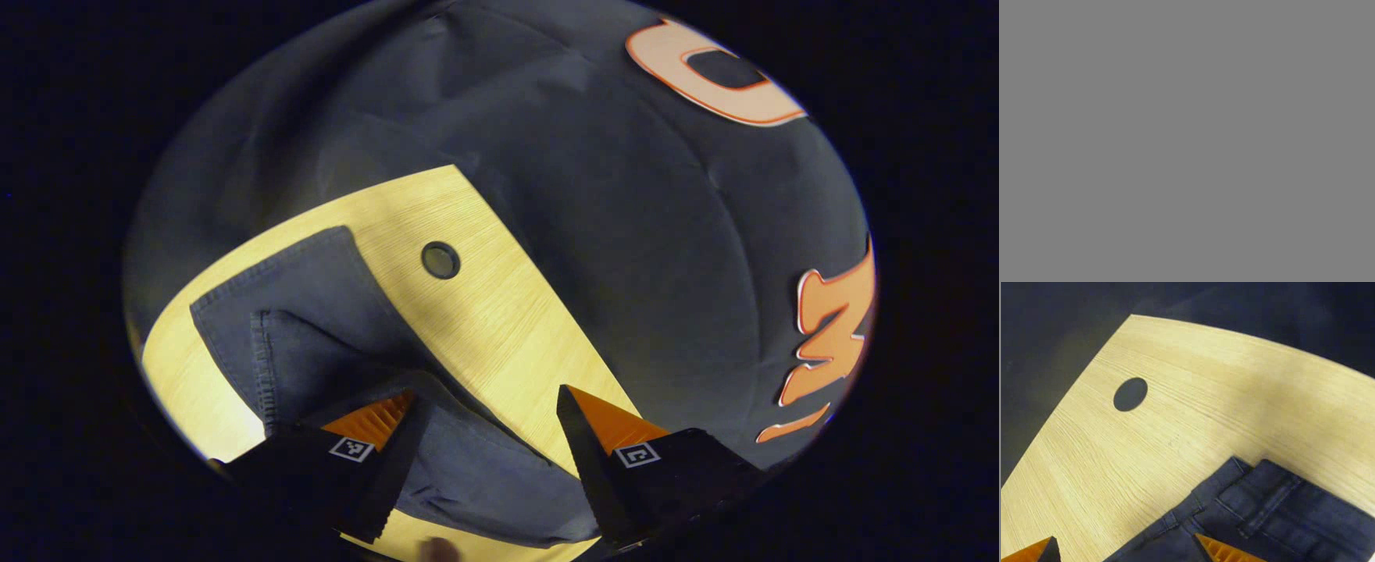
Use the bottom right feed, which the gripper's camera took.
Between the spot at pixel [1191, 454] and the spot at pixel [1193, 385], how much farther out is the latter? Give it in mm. 48
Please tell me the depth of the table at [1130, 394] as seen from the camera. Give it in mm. 364
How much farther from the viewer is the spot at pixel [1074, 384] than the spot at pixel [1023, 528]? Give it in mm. 122
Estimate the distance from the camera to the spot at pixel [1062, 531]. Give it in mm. 289
